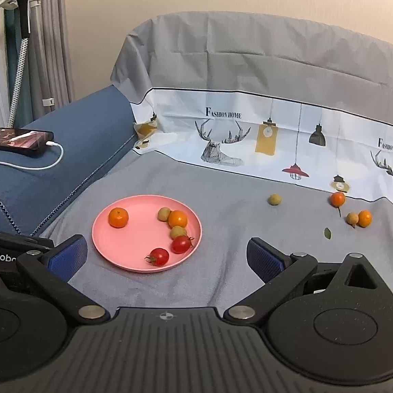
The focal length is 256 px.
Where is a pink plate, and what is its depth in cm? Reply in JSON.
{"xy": [129, 250], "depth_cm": 43.7}
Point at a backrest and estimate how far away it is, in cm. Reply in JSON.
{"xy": [289, 141], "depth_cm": 73.1}
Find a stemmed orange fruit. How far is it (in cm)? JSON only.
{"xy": [337, 199], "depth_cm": 51.7}
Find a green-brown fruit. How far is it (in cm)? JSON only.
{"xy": [274, 199], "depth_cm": 54.6}
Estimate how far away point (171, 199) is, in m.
0.530
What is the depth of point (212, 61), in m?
0.733
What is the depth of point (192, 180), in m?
0.640
